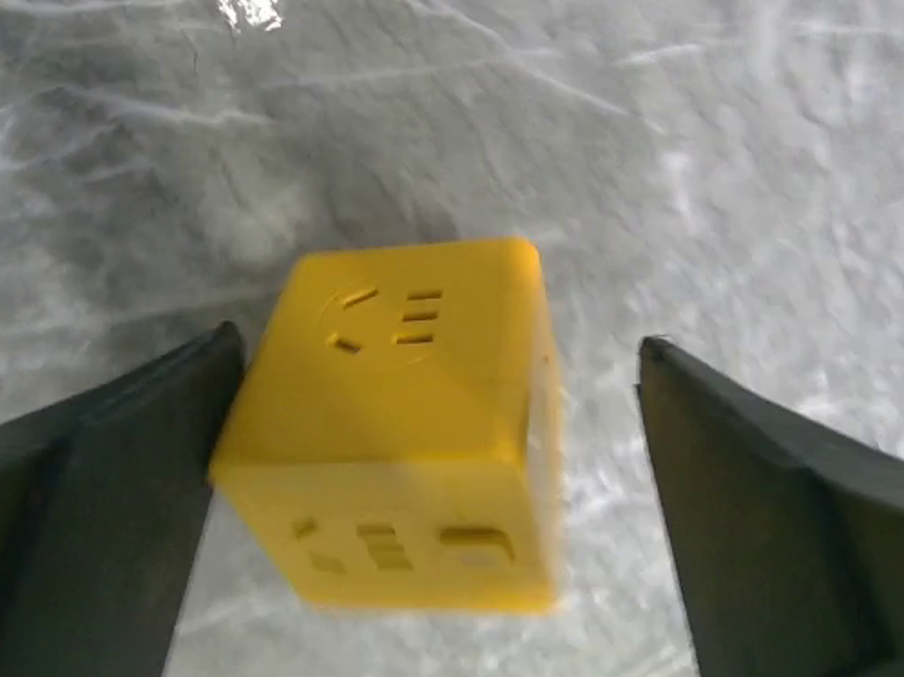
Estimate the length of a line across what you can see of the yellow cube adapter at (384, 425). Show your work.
Actual size ~ 7.6 cm
Edge pixels: (384, 248), (384, 607)
Size in pixels = 607 - 248 = 359 px
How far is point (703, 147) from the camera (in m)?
0.225
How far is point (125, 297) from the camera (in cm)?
16.8
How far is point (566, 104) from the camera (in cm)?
19.8
